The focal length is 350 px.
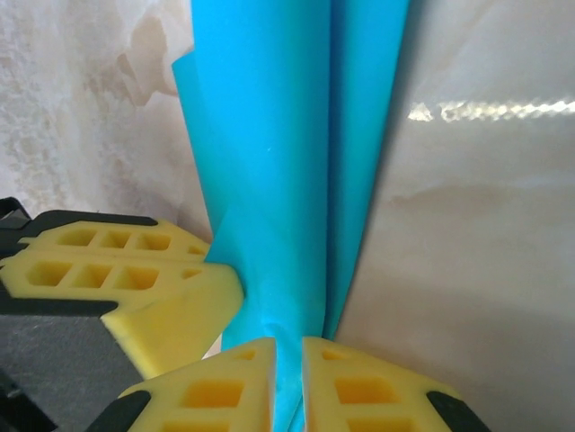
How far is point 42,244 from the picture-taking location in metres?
0.105

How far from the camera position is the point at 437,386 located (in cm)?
6.5

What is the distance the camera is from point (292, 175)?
7.2 cm

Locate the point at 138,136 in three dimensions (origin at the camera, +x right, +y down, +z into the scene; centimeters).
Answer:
(-6.1, -3.4, 14.3)

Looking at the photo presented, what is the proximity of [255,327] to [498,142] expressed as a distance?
2.99 inches

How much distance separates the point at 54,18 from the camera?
17.1cm

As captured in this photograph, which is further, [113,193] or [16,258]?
[113,193]

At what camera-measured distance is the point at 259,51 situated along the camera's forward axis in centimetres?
6.8

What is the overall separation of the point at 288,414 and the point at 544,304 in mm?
76

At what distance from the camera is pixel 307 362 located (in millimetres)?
75

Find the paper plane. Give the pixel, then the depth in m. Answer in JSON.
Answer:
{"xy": [269, 135], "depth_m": 0.072}

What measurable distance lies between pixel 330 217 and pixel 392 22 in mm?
39

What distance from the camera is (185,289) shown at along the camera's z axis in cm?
9.3

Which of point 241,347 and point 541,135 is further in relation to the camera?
point 241,347

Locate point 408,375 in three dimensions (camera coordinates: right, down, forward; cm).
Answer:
(2.3, 3.0, 6.8)

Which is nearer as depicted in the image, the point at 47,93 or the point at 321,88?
the point at 321,88

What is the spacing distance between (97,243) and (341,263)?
3.01 inches

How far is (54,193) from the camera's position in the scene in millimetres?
264
